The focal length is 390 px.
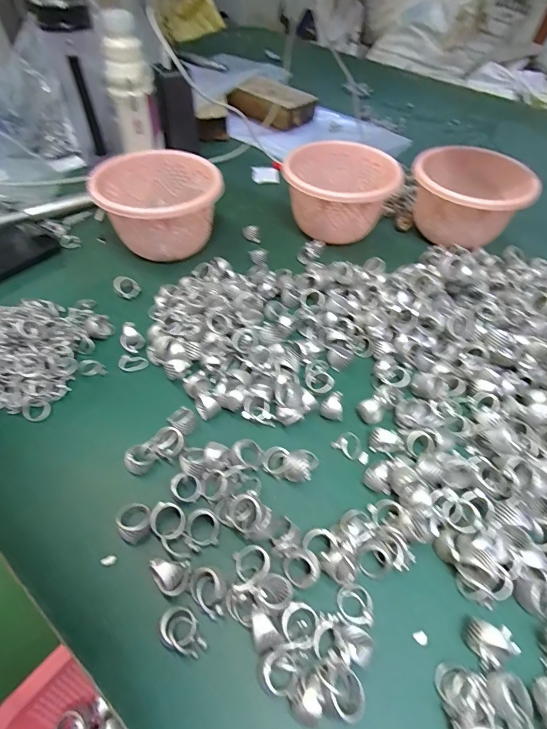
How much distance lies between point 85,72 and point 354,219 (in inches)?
17.18

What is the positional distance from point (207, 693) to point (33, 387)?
0.279 m

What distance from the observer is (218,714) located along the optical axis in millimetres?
232

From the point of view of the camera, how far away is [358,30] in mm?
1760

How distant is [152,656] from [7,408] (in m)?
0.241

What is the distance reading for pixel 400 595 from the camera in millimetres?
276

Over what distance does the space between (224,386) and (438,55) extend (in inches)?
70.79

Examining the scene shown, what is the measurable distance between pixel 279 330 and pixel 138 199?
0.934 ft

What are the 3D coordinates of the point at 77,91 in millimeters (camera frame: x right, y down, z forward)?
(-298, -415, 600)

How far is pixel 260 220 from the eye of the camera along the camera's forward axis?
61.6 centimetres

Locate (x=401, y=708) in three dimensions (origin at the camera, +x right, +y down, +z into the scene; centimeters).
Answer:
(7.7, 20.6, 23.7)

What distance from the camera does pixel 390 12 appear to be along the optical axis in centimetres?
163.9

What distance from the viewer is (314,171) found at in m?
0.560

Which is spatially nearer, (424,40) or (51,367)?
(51,367)

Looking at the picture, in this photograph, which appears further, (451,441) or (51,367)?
(51,367)

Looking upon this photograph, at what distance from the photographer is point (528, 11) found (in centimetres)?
152.7

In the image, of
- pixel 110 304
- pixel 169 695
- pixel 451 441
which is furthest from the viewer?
pixel 110 304

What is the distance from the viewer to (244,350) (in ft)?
1.277

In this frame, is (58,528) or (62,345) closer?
(58,528)

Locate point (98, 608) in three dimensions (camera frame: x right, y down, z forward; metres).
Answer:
(-0.121, 0.168, 0.271)

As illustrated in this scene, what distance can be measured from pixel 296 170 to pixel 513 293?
311mm

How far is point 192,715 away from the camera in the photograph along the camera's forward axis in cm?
23.1

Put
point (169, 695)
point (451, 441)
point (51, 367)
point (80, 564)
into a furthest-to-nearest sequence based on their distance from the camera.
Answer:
point (51, 367), point (451, 441), point (80, 564), point (169, 695)
